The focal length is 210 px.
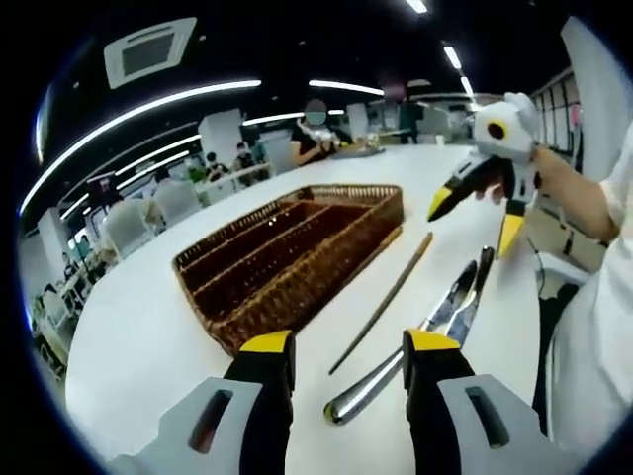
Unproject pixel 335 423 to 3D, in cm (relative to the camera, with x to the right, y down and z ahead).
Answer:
(-0.3, 11.8, 10.1)

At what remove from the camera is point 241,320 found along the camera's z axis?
139 mm

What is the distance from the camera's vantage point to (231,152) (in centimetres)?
345.7

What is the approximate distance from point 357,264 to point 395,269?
0.046 meters

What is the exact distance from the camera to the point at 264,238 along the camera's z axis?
1.079ft

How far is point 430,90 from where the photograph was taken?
131.09 inches

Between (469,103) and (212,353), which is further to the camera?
(469,103)

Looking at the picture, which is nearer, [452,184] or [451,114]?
[452,184]

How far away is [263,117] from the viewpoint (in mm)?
3493

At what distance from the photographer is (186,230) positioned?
0.613m

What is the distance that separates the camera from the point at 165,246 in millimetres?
511

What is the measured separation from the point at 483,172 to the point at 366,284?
19.5 centimetres

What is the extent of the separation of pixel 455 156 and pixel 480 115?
2.752 feet

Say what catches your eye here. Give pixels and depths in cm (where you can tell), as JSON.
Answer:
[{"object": "knives", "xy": [458, 290], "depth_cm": 18.3}, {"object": "table", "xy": [148, 337]}, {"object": "tray", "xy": [287, 262], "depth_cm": 27.3}]

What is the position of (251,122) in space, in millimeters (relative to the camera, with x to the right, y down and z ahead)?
(-1776, -2460, 3443)

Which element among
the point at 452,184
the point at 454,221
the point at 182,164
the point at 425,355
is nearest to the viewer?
the point at 425,355

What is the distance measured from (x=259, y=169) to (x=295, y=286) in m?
3.152

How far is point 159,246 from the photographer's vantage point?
53.3 centimetres
